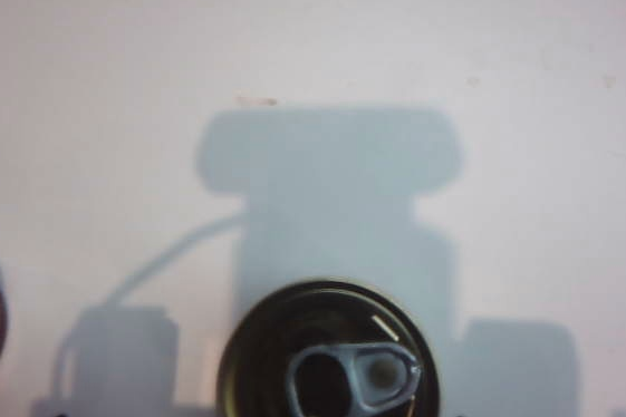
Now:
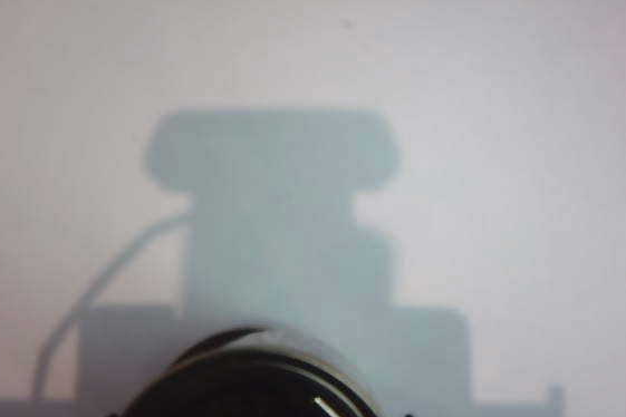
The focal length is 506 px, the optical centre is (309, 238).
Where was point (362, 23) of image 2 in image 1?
out of view
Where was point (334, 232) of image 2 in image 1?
out of view
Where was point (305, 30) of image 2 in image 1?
out of view
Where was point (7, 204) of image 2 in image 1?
out of view
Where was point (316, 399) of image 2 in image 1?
moved
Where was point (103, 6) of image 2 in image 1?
out of view
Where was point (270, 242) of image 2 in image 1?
out of view
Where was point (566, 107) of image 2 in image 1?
out of view
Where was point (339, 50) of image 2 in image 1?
out of view
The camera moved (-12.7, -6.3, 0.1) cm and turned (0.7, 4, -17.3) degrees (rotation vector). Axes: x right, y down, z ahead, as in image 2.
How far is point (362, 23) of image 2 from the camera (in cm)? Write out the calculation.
In image 1: out of view, so can't triangulate
Depth ≈ 18.1 cm
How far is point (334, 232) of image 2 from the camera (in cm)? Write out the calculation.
In image 1: out of view, so can't triangulate
Depth ≈ 17.2 cm
